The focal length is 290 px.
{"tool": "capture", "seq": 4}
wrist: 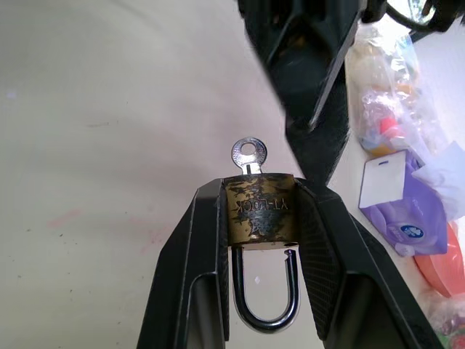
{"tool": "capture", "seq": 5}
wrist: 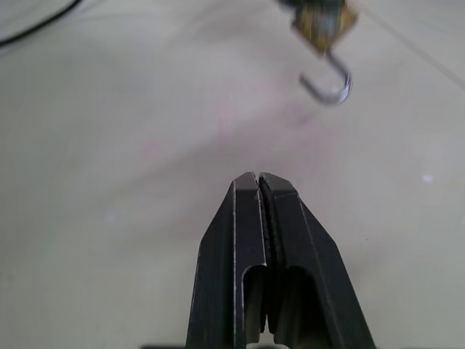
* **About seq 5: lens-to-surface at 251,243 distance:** 2.5 inches
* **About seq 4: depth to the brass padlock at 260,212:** 3.5 inches
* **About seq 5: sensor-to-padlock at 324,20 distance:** 6.3 inches
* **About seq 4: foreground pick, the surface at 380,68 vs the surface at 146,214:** The surface at 146,214
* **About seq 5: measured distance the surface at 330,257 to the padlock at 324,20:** 5.8 inches
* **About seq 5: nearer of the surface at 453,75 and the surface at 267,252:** The surface at 267,252
